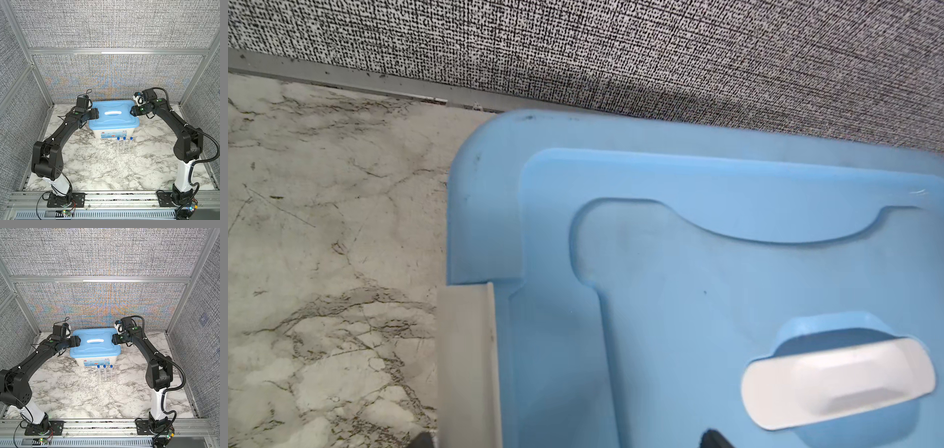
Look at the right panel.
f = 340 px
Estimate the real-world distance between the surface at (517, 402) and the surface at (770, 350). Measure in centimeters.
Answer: 10.7 cm
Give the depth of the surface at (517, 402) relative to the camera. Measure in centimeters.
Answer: 10.1 cm
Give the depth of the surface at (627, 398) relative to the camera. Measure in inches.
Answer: 4.5 in
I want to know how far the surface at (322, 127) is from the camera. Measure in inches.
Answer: 11.6 in
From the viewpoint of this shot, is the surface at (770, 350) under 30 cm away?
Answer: Yep
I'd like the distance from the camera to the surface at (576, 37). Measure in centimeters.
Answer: 36.2 cm
